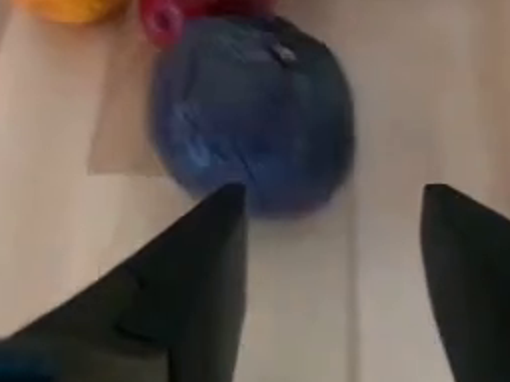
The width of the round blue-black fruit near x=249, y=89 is 5.5 cm.
